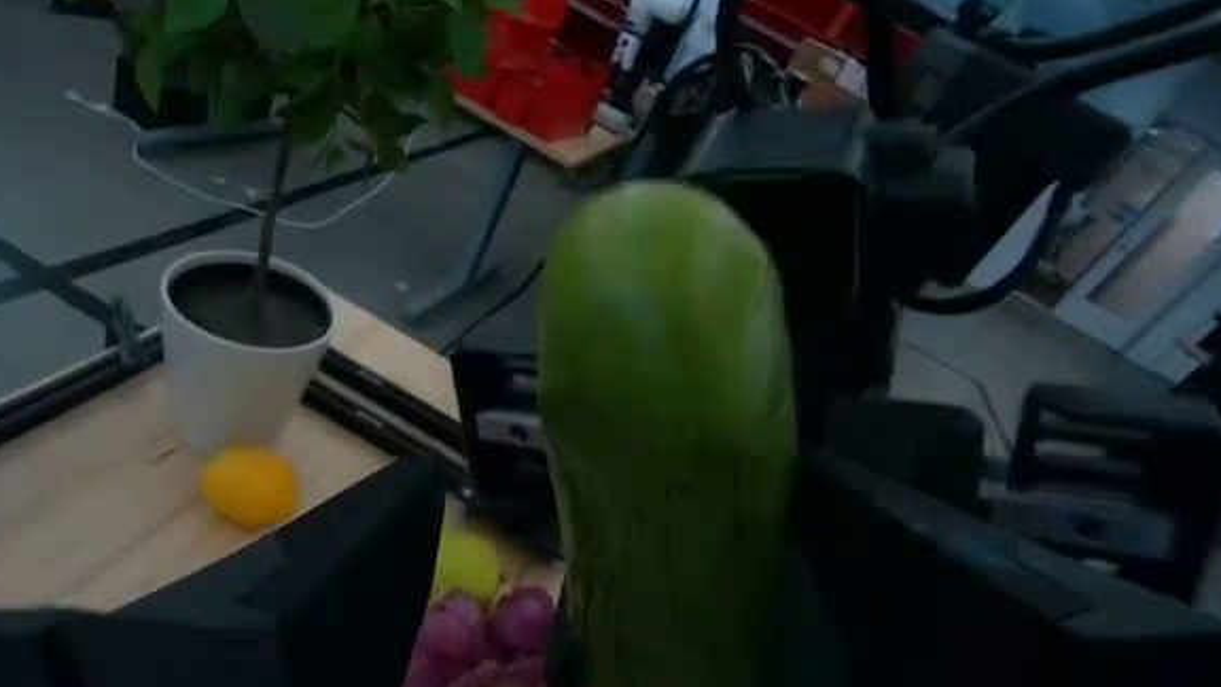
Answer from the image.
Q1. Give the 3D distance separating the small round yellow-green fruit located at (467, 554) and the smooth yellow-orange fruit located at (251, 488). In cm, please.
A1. 17.2 centimeters

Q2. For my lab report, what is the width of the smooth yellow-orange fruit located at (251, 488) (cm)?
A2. 7.1 centimeters

